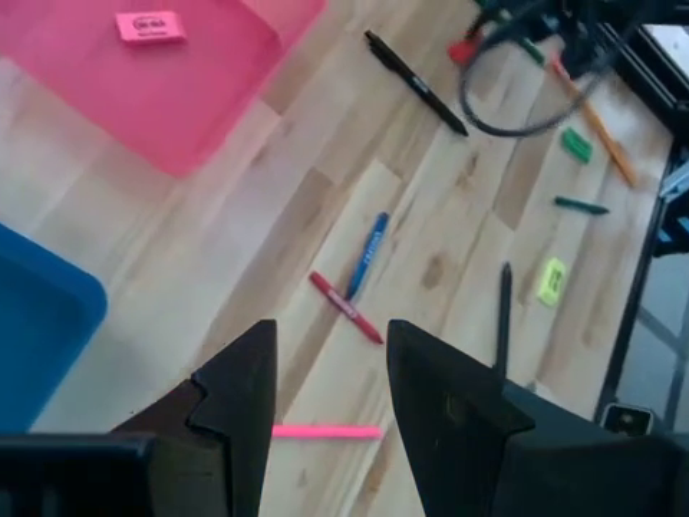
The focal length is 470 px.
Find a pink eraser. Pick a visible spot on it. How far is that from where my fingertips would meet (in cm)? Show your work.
Where the fingertips would meet: at (340, 344), depth ≈ 11.0 cm
Pink eraser: at (152, 26), depth ≈ 36.0 cm
Forward = object depth − fingertip depth = 36.0 − 11.0 = 25.0 cm
Right of the fingertips ≈ -12.3 cm
Down from the fingertips ≈ -20.3 cm
Total distance = √(forward² + right² + down²) = √(25.0² + (-12.3)² + (-20.3)²) = 34.5 cm
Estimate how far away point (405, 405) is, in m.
0.09
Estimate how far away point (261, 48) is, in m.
0.40
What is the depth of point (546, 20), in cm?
45.4
